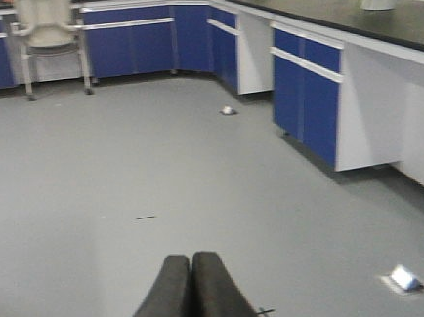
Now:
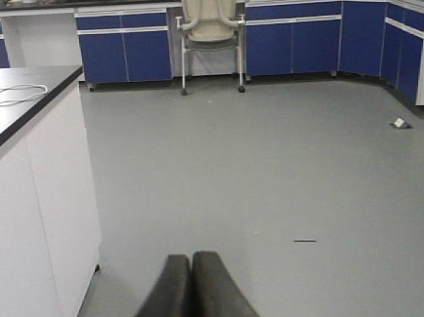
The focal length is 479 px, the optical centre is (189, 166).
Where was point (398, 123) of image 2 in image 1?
[226, 110]
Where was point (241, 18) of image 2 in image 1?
[79, 22]
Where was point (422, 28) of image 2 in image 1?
[235, 27]
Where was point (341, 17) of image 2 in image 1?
[172, 19]
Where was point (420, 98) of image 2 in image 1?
[241, 87]
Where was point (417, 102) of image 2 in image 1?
[239, 92]
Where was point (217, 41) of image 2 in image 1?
[57, 46]
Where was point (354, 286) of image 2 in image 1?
[186, 247]
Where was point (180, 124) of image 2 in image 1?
[27, 129]
